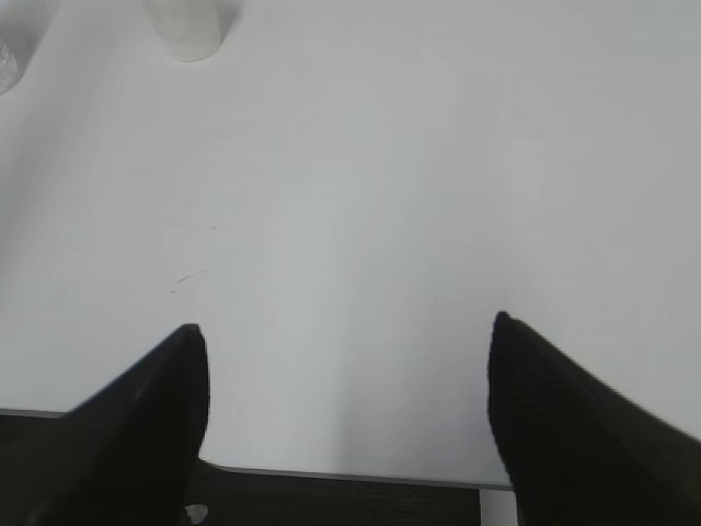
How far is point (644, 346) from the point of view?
337mm

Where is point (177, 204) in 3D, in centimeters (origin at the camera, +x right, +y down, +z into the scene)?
(-13.5, -3.0, 41.6)

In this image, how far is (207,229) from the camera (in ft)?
1.317

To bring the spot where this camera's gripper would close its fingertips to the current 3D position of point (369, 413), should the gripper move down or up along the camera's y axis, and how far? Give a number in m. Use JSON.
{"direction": "down", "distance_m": 0.077}

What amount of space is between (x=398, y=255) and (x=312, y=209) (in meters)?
0.076

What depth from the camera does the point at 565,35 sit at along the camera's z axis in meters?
0.505

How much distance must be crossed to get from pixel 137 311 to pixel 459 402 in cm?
22.0

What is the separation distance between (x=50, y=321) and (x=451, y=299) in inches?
10.65

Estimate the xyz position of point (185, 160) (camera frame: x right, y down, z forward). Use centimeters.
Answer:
(-13.7, -6.8, 44.1)

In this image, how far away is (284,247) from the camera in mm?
390

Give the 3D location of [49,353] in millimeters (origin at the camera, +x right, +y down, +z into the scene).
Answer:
(-197, 72, 353)

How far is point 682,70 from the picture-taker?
0.472 metres

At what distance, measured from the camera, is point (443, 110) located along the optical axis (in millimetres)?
460

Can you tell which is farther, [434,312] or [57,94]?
[57,94]

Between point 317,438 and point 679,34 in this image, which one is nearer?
point 317,438

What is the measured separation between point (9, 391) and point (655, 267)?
1.405 ft

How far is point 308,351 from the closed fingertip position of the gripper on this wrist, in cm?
23.0

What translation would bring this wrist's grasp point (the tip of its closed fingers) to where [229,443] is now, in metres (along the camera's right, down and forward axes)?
(-0.071, 0.092, 0.196)

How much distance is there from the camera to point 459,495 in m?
0.320

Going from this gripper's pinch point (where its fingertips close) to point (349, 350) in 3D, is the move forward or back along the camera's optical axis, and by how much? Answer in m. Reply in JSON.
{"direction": "forward", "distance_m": 0.224}

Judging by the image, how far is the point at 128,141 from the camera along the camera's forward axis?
455 millimetres

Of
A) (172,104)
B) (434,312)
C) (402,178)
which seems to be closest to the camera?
(434,312)

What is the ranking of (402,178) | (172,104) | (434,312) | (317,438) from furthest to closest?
1. (172,104)
2. (402,178)
3. (434,312)
4. (317,438)

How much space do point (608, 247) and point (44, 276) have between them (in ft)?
1.306

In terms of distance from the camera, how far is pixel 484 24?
0.520 metres

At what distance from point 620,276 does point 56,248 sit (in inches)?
15.75
